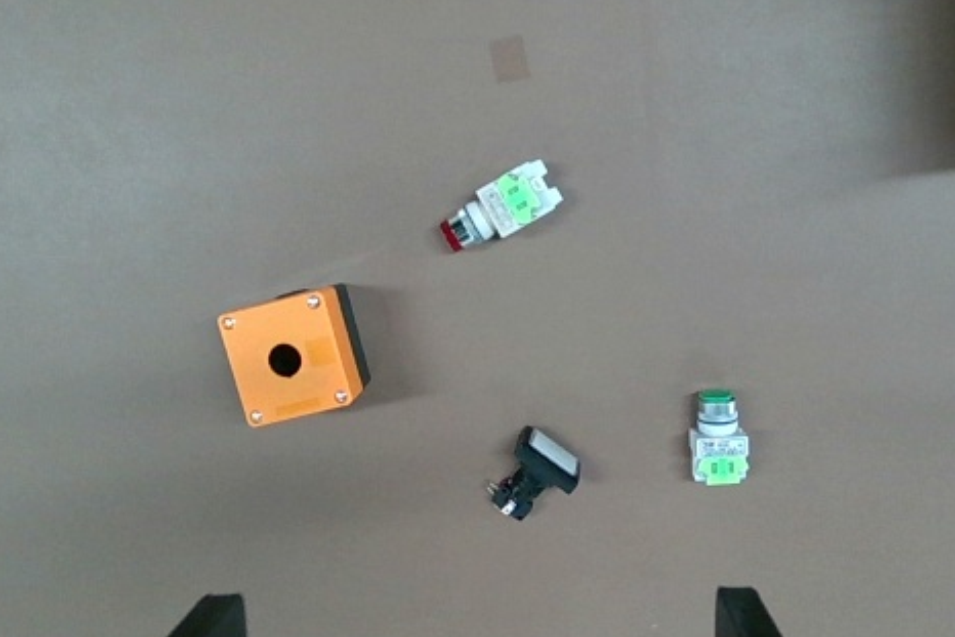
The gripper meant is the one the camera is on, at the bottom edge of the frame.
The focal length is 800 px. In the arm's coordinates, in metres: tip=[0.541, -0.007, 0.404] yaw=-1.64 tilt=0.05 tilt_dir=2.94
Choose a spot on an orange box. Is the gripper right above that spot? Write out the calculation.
Orange box: pixel (296, 355)
Spot straight below the gripper: (527, 313)
Error right in the picture ≈ -0.153 m
Error up in the picture ≈ -0.019 m
Picture right, in the arm's axes = (cos(yaw), sin(yaw)) = (cos(-1.64), sin(-1.64)) = (-0.069, -0.998)
Picture up, in the arm's axes = (-sin(yaw), cos(yaw)) = (0.998, -0.069)
Move = error right × picture right + error up × picture up = -0.153 × (-0.069, -0.998) + (-0.019) × (0.998, -0.069) = (-0.008, 0.154) m
Goal = tip + move = (0.541, -0.007) + (-0.008, 0.154) = (0.533, 0.147) m
Distance to move = √((-0.008)² + 0.154²) = 0.154 m
Lined up (within 0.02 m)? 0.154 ≥ 0.02, so no
